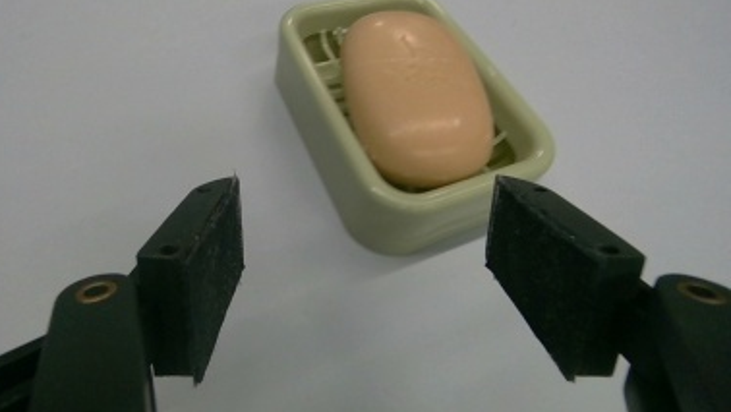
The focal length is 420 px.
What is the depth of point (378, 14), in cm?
18.4
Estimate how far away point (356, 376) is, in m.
0.14
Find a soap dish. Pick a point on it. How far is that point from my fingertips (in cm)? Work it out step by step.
Where the fingertips would meet: pixel (359, 206), depth ≈ 11.2 cm
Soap dish: pixel (407, 215), depth ≈ 14.5 cm
Forward = object depth − fingertip depth = 14.5 − 11.2 = 3.3 cm
Right of the fingertips ≈ 2.0 cm
Down from the fingertips ≈ 0.5 cm
Straight-line distance = √(forward² + right² + down²) = √(3.3² + 2.0² + 0.5²) = 3.9 cm
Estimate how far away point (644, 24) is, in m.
0.28
